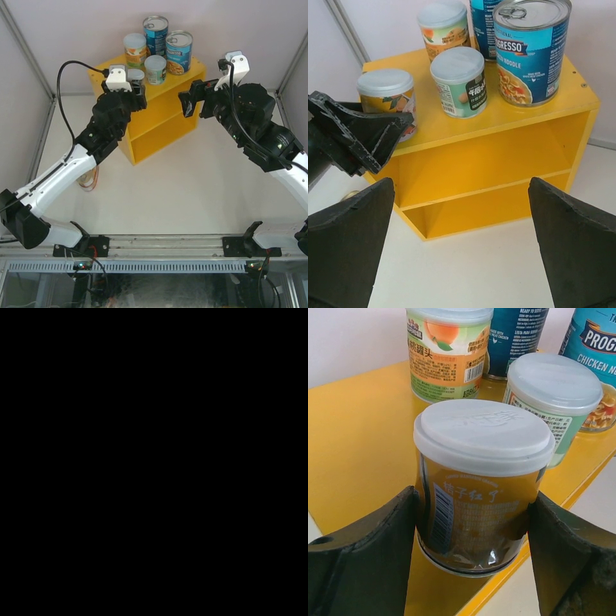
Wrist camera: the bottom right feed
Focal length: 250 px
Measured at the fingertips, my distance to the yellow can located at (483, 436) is 56 mm.
